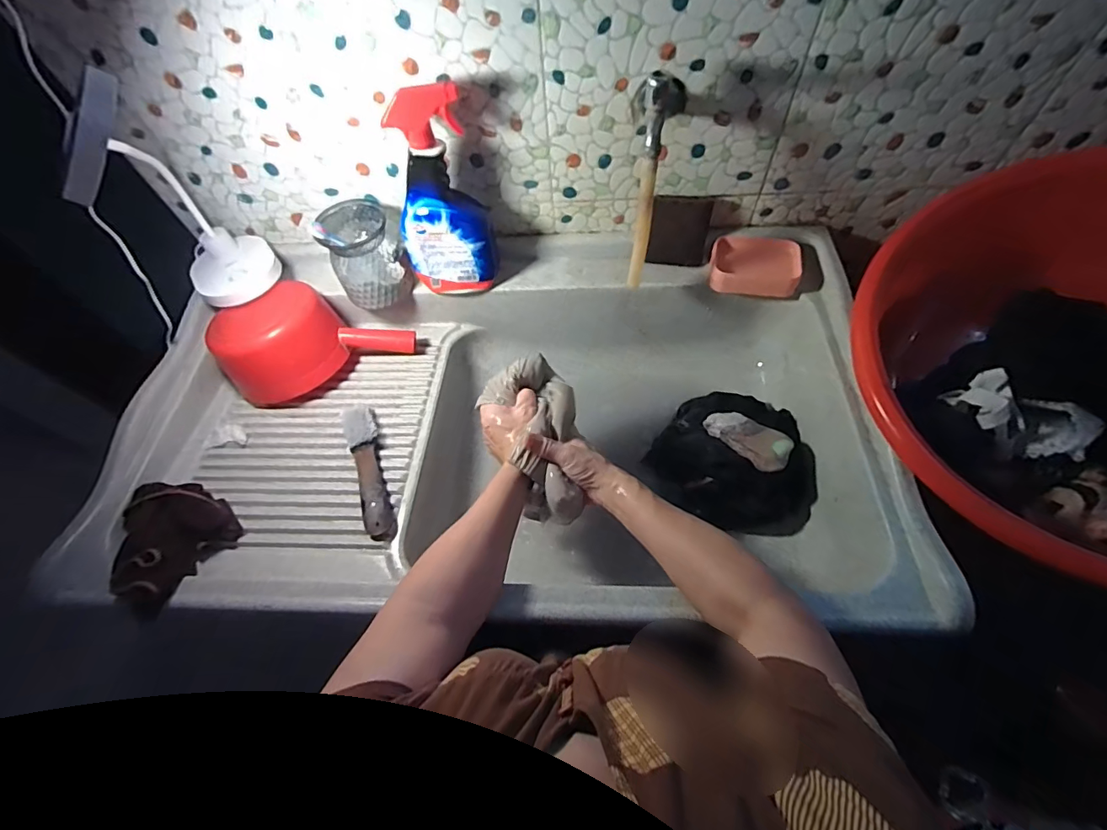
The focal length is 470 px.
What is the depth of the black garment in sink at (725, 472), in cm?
69.7
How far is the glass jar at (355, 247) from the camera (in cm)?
70.9
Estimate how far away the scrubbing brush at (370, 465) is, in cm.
62.8
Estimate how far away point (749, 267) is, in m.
0.681
